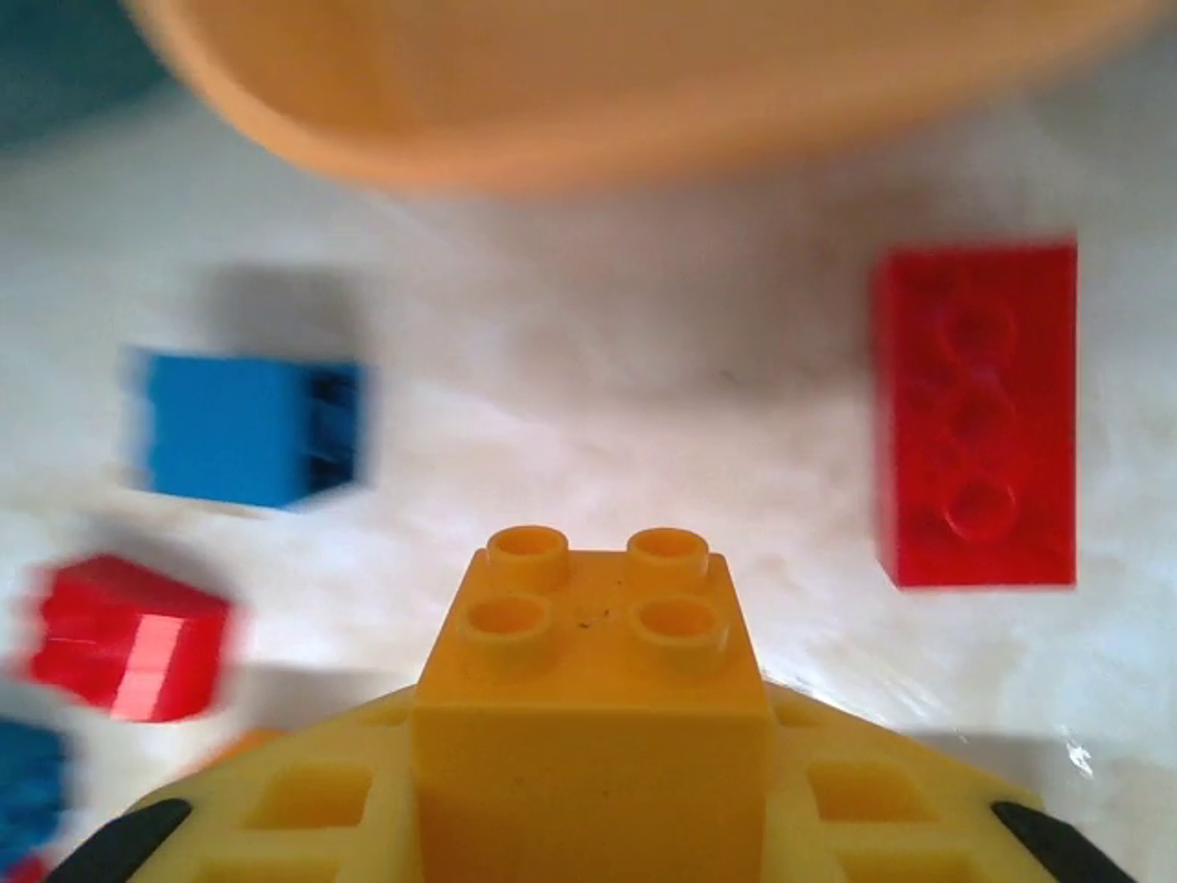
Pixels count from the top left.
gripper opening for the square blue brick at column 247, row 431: 3 centimetres.
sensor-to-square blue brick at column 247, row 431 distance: 15 centimetres.
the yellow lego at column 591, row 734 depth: 6 centimetres.
